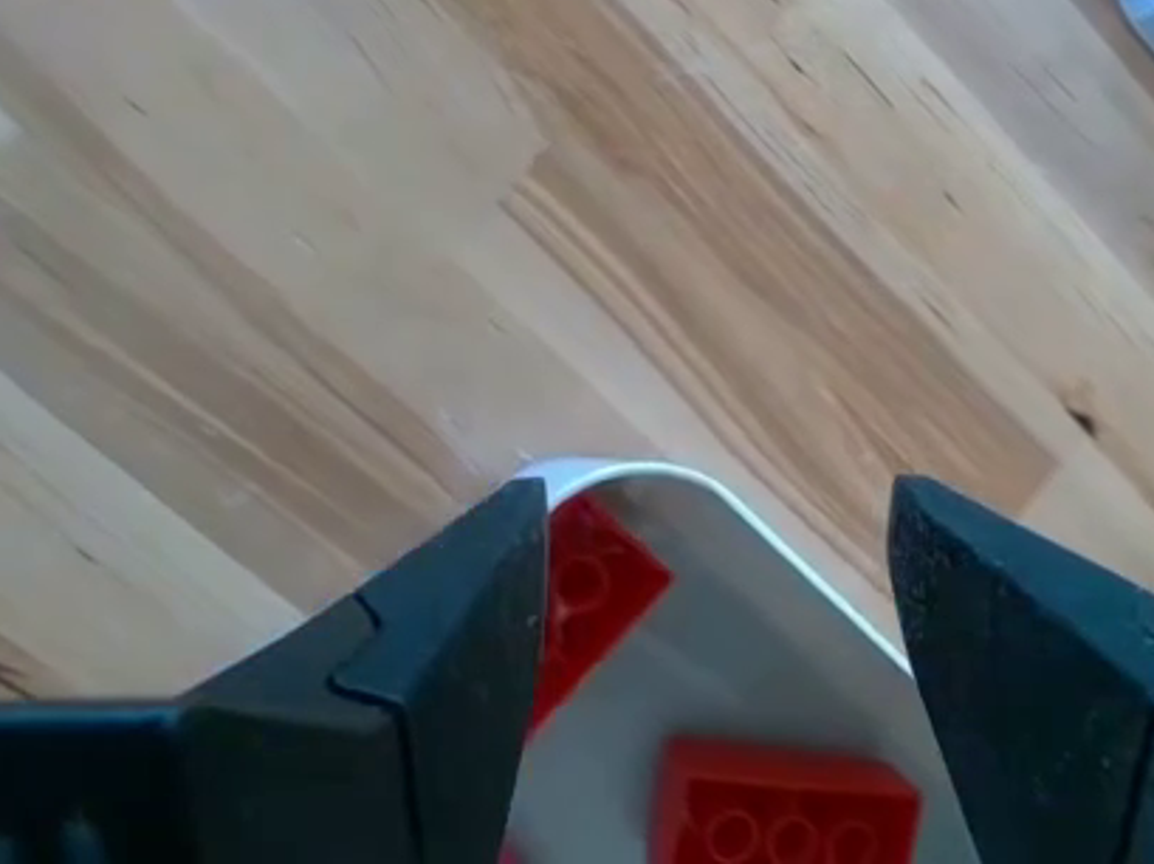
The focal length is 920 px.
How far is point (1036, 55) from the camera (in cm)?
27.0
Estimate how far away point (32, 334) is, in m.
0.208
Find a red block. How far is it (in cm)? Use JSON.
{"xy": [757, 806], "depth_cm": 23.3}
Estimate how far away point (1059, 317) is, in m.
0.271
